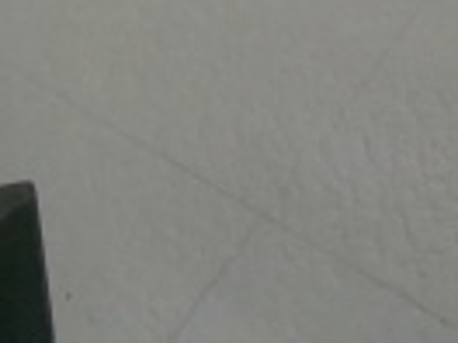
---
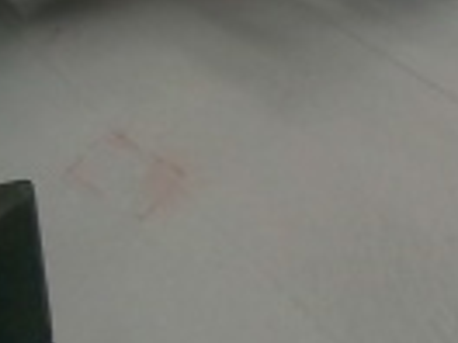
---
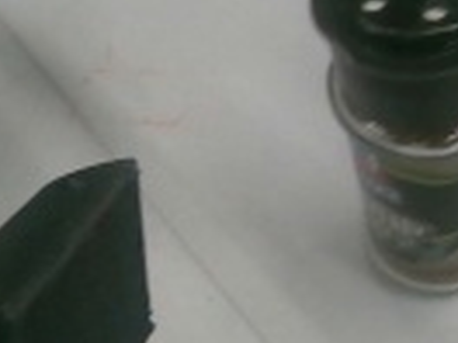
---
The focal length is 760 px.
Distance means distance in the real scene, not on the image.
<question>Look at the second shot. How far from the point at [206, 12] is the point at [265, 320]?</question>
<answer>approx. 0.15m</answer>
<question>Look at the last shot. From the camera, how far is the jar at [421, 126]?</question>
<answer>approx. 0.15m</answer>
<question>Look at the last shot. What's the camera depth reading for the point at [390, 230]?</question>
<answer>approx. 0.19m</answer>
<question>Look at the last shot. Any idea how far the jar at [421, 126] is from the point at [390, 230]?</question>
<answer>approx. 0.05m</answer>
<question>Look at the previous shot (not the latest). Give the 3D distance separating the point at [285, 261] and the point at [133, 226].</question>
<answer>approx. 0.06m</answer>
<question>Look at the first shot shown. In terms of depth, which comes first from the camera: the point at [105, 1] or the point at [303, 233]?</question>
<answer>the point at [303, 233]</answer>
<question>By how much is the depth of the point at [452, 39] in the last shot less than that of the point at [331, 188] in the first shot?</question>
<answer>0.07m</answer>
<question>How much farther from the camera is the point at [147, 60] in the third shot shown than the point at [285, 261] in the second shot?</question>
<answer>0.05m</answer>
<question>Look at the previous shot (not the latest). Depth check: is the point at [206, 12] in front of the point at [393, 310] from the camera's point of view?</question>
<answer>no</answer>
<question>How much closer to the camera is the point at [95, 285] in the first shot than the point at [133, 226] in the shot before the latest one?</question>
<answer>0.07m</answer>
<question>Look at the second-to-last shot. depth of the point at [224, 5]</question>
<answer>approx. 0.33m</answer>
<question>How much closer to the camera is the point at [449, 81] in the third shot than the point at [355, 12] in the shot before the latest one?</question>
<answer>0.17m</answer>
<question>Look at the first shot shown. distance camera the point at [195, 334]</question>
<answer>approx. 0.19m</answer>
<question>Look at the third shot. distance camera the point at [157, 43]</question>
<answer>approx. 0.29m</answer>
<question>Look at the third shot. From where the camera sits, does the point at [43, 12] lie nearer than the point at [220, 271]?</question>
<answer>no</answer>
